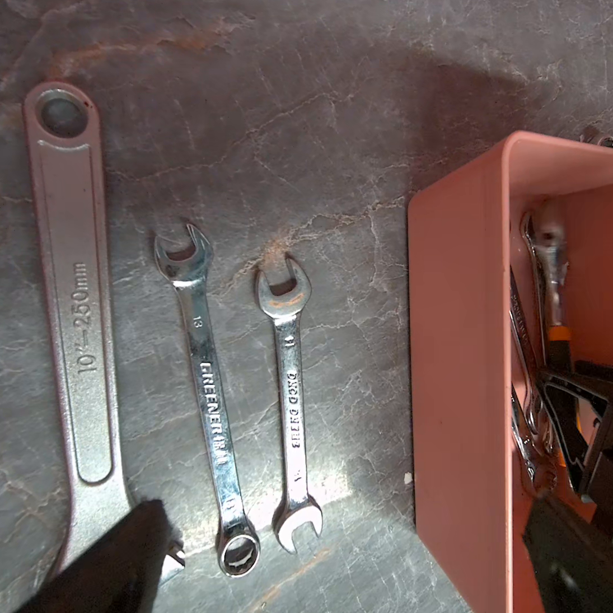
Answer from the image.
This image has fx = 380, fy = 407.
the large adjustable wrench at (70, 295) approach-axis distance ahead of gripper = 0.081 metres
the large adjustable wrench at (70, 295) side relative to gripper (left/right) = left
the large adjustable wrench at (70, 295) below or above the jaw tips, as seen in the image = above
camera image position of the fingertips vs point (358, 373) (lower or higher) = lower
